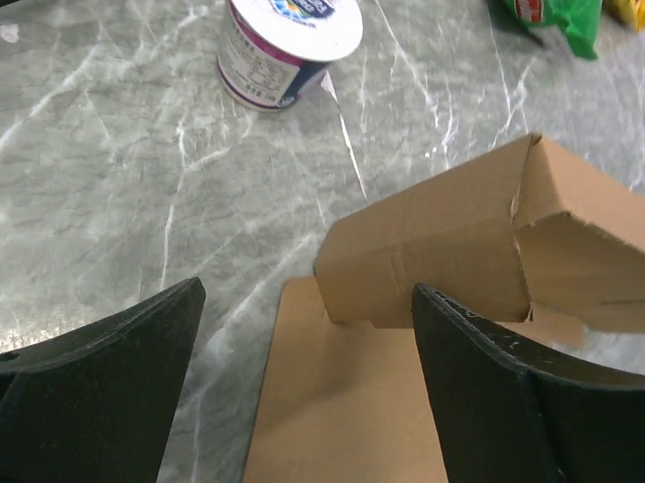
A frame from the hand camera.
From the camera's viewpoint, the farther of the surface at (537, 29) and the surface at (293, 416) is the surface at (537, 29).
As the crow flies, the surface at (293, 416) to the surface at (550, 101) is 16.1 in.
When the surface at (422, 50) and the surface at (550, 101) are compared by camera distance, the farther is the surface at (550, 101).
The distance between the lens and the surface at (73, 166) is 7.3 in.
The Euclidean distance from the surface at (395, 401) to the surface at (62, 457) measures 7.3 in.
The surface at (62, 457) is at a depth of 2.9 in.
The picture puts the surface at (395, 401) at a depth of 8.9 in.
